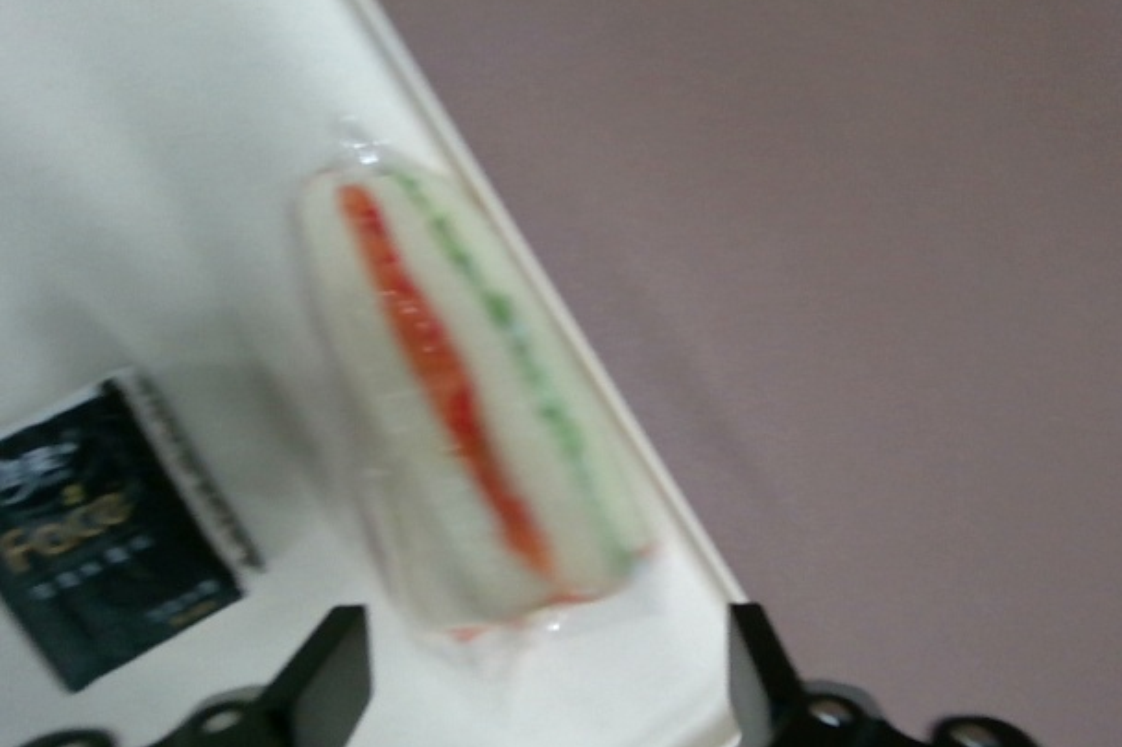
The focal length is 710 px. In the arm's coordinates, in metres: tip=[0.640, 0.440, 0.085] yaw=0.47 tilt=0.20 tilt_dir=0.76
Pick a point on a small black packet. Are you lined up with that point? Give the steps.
Small black packet: pixel (111, 541)
Where the gripper would land: (527, 535)
Error right in the picture ~ -0.114 m
Error up in the picture ~ 0.009 m
Picture right, in the arm's axes = (cos(yaw), sin(yaw)) = (cos(0.47), sin(0.47)) = (0.892, 0.453)
Picture up, in the arm's axes = (-sin(yaw), cos(yaw)) = (-0.453, 0.892)
Move = error right * picture right + error up * picture up = -0.114 * (0.892, 0.453) + 0.009 * (-0.453, 0.892) = (-0.106, -0.044) m
New position = tip + move = (0.640, 0.440) + (-0.106, -0.044) = (0.534, 0.396) m
Distance to move = sqrt((-0.106)**2 + (-0.044)**2) = 0.115 m
Lined up (within 0.02 m)? 0.115 >= 0.02, so no
